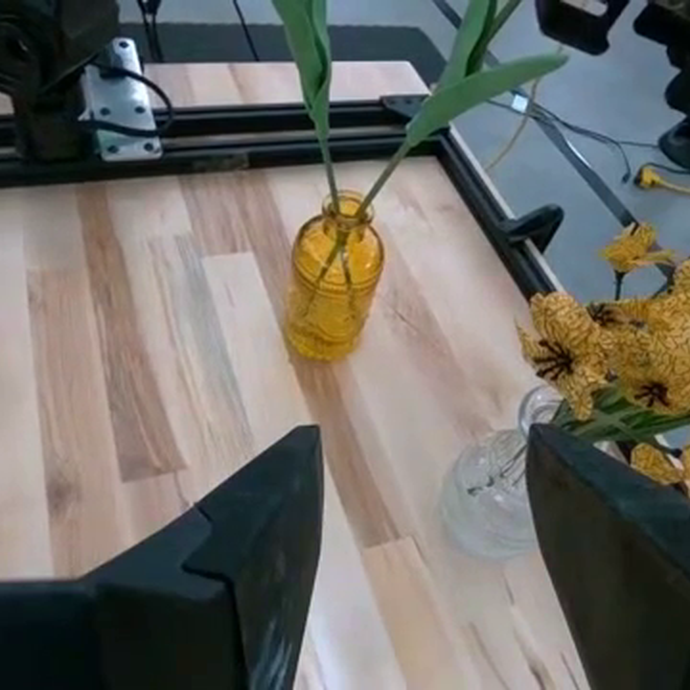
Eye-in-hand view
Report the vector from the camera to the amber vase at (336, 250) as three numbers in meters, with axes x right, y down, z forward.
(-0.023, -0.067, 0.423)

